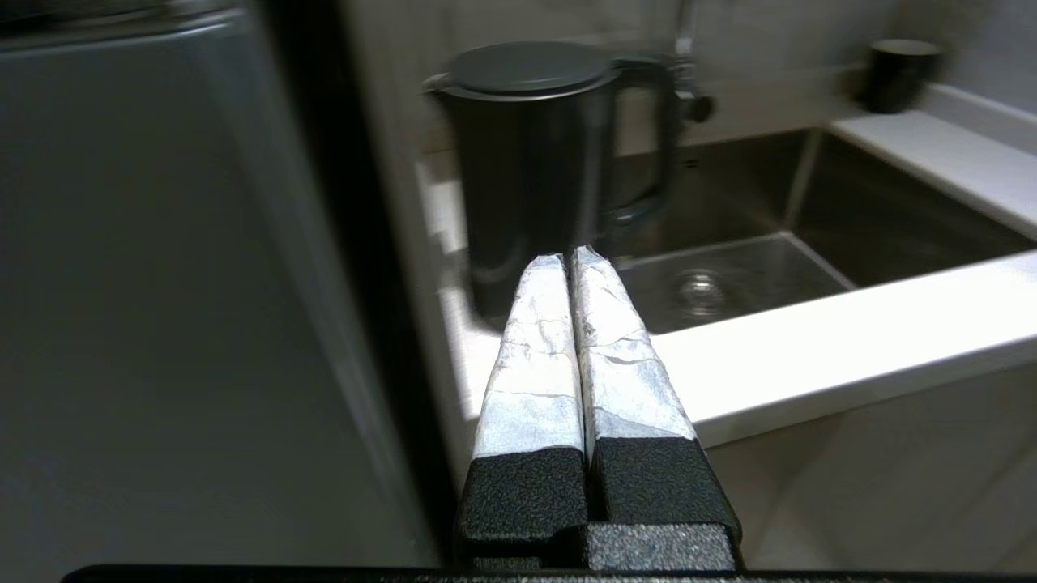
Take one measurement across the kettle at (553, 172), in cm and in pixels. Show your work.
Real span ≈ 18.7 cm
Endpoints: (462, 193), (675, 145)
Span in the image = √((675 − 462)² + (193 − 145)²) = 218 px
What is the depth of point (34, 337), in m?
0.153
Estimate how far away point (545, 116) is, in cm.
35.8
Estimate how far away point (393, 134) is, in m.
0.233
